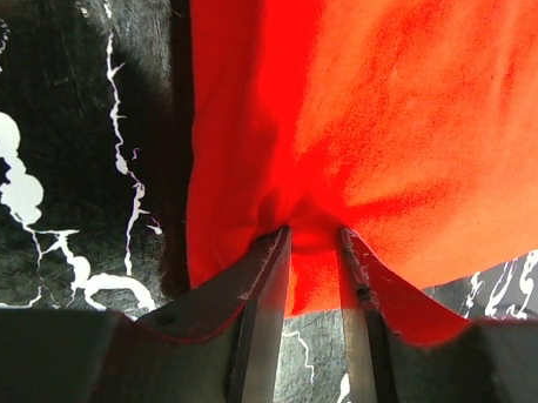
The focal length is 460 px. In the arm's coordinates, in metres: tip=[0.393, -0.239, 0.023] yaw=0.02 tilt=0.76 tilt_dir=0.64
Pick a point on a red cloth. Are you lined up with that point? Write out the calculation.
Red cloth: pixel (418, 62)
Spot straight below the gripper: (296, 232)
Offset right in the picture ≈ 0.051 m
Offset up in the picture ≈ 0.051 m
Picture right, in the arm's axes = (cos(yaw), sin(yaw)) = (cos(0.02), sin(0.02)) = (1.000, 0.020)
Picture up, in the arm's axes = (-sin(yaw), cos(yaw)) = (-0.020, 1.000)
Move = offset right × picture right + offset up × picture up = 0.051 × (1.000, 0.020) + 0.051 × (-0.020, 1.000) = (0.050, 0.052) m
Target = tip + move = (0.393, -0.239) + (0.050, 0.052) = (0.443, -0.187) m
Length of the move = √(0.050² + 0.052²) = 0.072 m
Lined up (within 0.02 m)? 0.072 ≥ 0.02, so no
